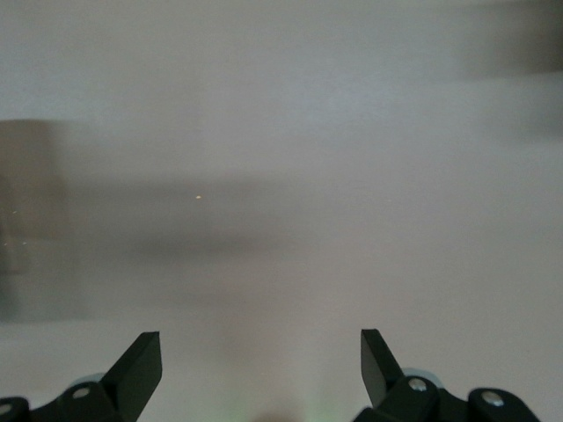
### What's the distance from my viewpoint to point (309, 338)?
Around 24.4 inches.

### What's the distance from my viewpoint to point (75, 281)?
Around 23.7 inches.

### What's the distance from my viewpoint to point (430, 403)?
Around 3.8 inches.

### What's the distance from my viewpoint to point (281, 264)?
Around 23.0 inches.

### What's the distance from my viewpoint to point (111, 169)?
Around 21.8 inches.

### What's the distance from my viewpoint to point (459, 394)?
Around 25.1 inches.

